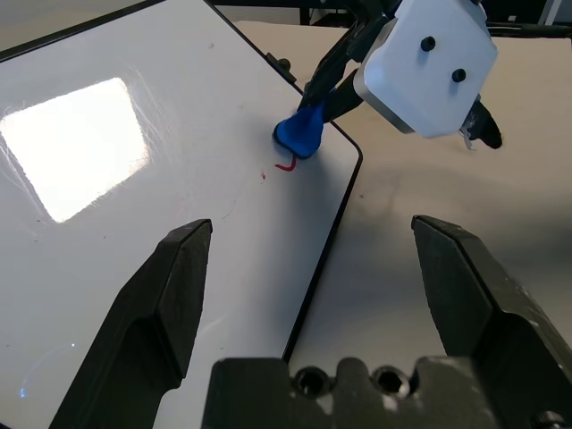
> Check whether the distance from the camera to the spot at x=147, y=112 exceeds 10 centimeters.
yep
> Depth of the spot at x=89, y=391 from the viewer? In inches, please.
about 2.4 inches
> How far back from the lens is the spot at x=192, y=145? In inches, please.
about 8.3 inches
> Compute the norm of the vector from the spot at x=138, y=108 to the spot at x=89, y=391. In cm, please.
about 17.2 centimeters
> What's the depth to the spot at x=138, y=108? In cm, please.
about 19.7 centimeters
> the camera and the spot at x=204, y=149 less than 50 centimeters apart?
yep
